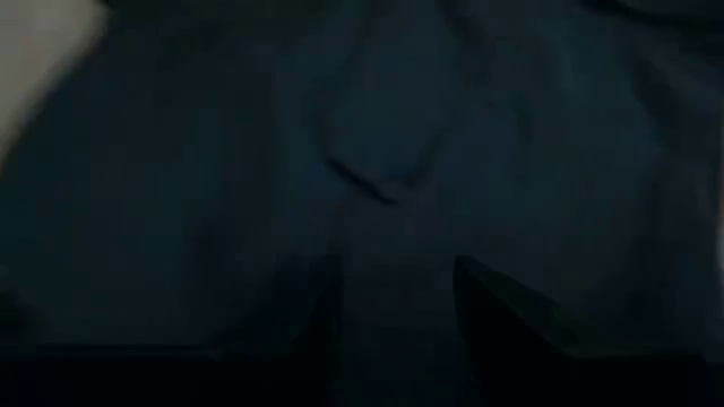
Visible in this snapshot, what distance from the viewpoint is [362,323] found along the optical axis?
146 mm

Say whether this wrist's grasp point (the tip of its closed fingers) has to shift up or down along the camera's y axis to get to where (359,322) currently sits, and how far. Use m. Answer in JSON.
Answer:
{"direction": "down", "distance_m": 0.028}

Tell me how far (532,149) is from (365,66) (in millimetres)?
97

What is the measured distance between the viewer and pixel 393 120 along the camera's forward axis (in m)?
0.187

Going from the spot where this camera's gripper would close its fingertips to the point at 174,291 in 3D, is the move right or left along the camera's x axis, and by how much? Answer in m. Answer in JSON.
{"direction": "left", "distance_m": 0.091}

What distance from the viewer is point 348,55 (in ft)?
0.668

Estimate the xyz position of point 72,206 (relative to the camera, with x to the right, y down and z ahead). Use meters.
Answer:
(-0.137, 0.000, 0.170)

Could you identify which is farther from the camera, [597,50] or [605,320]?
[597,50]

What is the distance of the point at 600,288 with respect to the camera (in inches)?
5.87

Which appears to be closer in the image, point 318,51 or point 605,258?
point 605,258

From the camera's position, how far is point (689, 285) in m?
0.147

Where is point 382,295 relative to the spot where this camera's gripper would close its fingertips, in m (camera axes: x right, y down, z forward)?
(-0.003, 0.018, 0.042)

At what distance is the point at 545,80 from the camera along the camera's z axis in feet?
0.638

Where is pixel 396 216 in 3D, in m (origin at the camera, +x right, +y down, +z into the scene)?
(0.014, 0.005, 0.166)

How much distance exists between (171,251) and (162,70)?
107mm

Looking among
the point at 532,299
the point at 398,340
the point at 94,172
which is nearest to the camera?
the point at 532,299

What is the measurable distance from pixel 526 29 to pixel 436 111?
0.252 ft

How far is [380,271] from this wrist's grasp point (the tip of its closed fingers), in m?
0.047

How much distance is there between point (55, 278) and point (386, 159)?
6.04 inches

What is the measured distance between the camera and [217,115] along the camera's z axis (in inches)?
7.53

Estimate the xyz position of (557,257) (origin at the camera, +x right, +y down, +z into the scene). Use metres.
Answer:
(0.081, 0.022, 0.156)

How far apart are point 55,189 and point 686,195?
291mm

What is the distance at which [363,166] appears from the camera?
6.91 inches

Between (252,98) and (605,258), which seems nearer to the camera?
(605,258)

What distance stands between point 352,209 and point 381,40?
0.104 meters

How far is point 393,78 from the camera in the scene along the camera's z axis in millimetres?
198

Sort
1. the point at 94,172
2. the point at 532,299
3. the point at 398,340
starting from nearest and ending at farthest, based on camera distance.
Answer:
the point at 532,299 < the point at 398,340 < the point at 94,172
